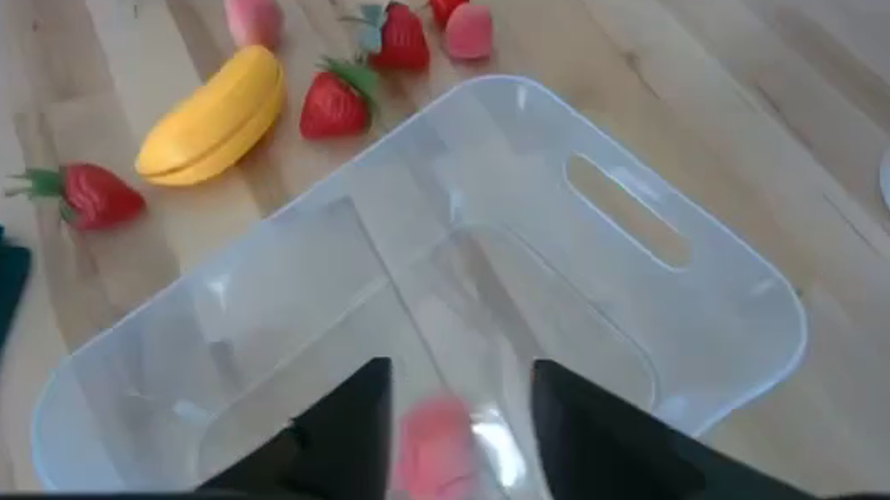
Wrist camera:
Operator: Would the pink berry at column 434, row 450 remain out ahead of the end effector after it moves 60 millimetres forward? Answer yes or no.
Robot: Yes
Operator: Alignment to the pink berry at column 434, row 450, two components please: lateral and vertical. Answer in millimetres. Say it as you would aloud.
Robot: Left: two millimetres, down: eighty-two millimetres
